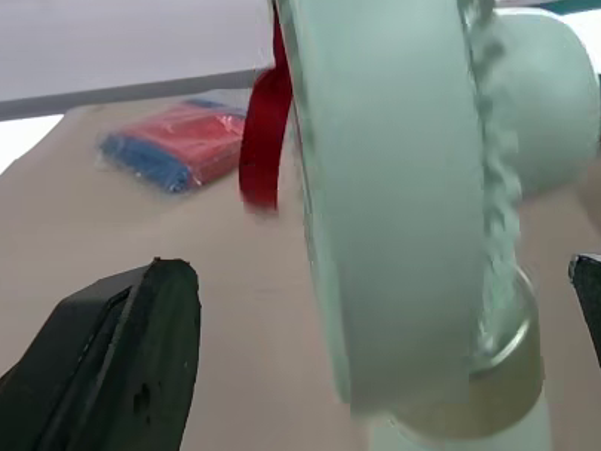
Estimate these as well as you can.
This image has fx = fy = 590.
If you measured straight from the surface at (143, 166) to the surface at (347, 396) with a ruler, what would you get? Reply in plain English.
0.470 m
Please compare the surface at (141, 143) and the surface at (83, 386) and say which is nearer to the camera. Reply in plain English.
The surface at (83, 386), it seems.
Please identify which of the surface at (140, 153) and the surface at (171, 294) is nearest the camera. Reply in plain English.
the surface at (171, 294)
Quick one: depth of the surface at (347, 396)? Reply in plain English.
About 0.103 m.
What's the depth of the surface at (205, 171) in this frame? Reply in plain English.
About 0.501 m.
I want to know how far the surface at (143, 166) is from the camera. Reply in plain English.
That's 0.541 m.
Estimate, in the real 3D scene, the distance from the surface at (140, 153) to the surface at (171, 294). Reply in plain English.
Just about 0.484 m.
I want to know how far the surface at (205, 171) is from the surface at (83, 386). Reply in plain English.
Somewhere around 0.446 m.
